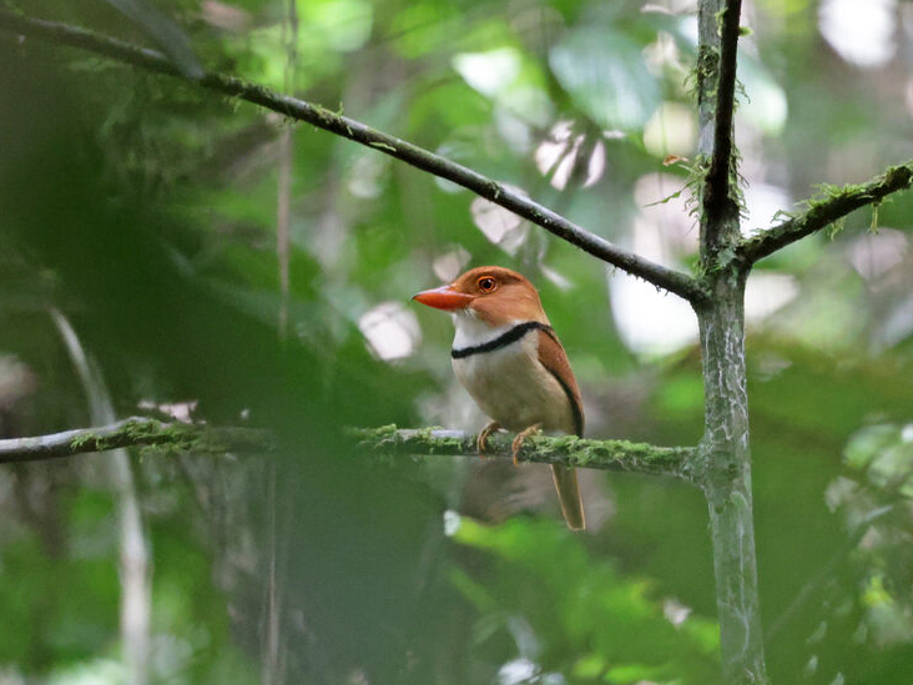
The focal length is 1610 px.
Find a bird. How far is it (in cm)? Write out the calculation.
Location: (514, 364)
Edge pixels: (468, 271), (583, 528)
Apparent size = √((583 - 468)² + (528 - 271)²) = 282 px
Actual size ≈ 15.8 cm
Depth = focal length × actual size / apparent size = 1610 × 15.8 / 282 = 90.2 cm
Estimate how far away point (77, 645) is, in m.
1.167
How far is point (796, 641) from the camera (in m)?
0.509
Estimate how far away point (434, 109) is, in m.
1.107
